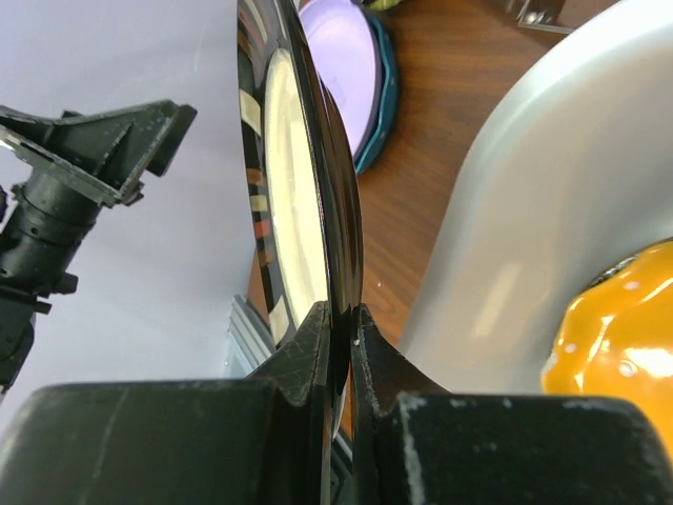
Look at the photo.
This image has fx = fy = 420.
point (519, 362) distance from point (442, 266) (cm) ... 10.5
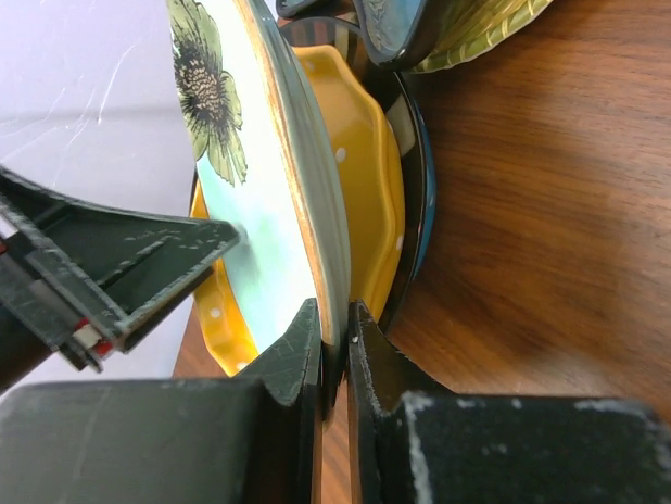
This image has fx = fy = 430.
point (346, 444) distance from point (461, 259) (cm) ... 14.0
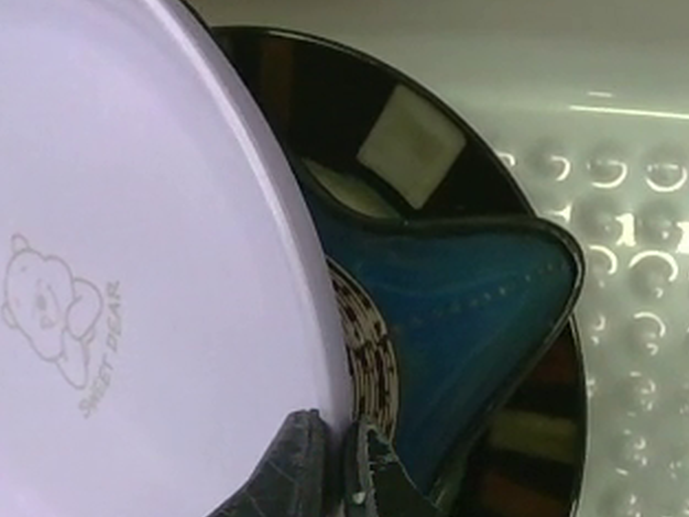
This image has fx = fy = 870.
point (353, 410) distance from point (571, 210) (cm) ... 15.9
